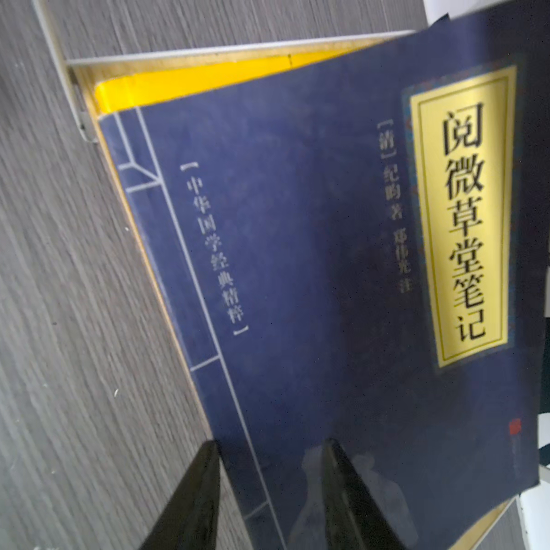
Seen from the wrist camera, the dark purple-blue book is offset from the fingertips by 2.1 centimeters to the right.
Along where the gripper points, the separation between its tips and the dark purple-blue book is 3.3 centimeters.
